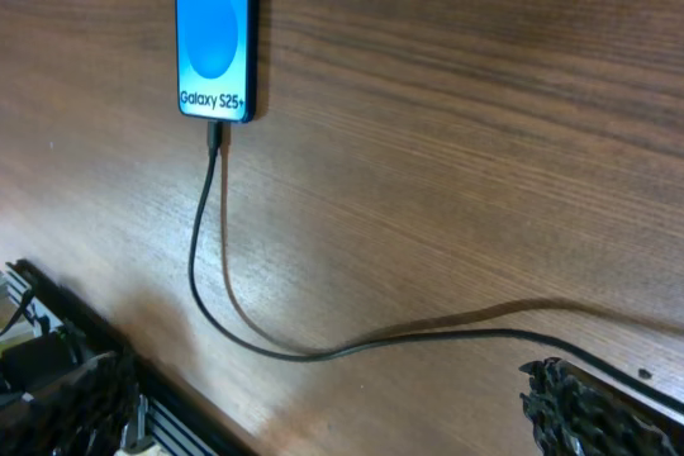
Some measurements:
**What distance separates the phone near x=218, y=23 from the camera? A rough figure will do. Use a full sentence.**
In camera coordinates, the phone near x=218, y=23 has a depth of 27 centimeters.

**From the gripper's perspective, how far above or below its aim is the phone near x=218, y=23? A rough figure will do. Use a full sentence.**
To bring the jaws onto the phone near x=218, y=23 vertically in the wrist view, the gripper should travel 8 centimeters up.

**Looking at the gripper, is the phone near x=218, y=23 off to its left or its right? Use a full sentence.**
To bring the tool in line with the phone near x=218, y=23, nudge it left.

